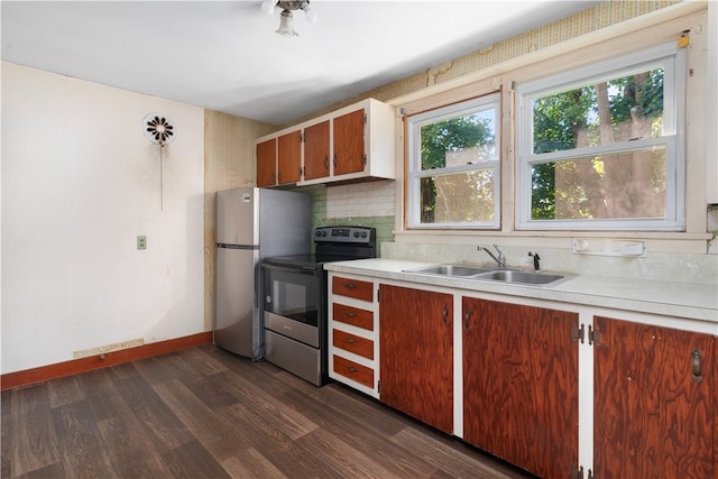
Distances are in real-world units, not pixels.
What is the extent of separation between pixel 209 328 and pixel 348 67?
9.47 feet

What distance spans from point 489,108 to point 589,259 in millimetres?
1259

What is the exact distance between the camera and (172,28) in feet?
6.96

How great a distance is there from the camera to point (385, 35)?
7.23ft

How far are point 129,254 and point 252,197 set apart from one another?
1.22 m

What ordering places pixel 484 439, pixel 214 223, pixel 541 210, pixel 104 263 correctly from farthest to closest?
1. pixel 214 223
2. pixel 104 263
3. pixel 541 210
4. pixel 484 439

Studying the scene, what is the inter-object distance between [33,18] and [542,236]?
335 centimetres

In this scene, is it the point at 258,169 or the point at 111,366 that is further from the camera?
the point at 258,169

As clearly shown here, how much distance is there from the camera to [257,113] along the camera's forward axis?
12.3 ft

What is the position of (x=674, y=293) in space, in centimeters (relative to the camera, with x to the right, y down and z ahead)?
(131, 22, 140)

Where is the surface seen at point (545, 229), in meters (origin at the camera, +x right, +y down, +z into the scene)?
(1.20, -0.07, 2.18)

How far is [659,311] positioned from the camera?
122 cm

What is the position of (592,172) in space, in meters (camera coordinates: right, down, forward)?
(1.42, -0.41, 2.05)

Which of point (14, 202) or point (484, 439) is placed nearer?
point (484, 439)

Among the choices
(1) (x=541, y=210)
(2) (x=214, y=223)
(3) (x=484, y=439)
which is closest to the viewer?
(3) (x=484, y=439)

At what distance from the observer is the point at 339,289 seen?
2.46 meters

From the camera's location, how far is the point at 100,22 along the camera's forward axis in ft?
6.75

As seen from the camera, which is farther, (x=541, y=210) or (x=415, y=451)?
(x=541, y=210)

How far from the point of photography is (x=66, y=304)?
273 centimetres

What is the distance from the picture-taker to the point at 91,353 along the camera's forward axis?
286cm

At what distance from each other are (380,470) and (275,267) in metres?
1.79

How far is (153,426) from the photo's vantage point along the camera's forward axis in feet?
6.70

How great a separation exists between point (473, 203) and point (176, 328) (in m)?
3.01
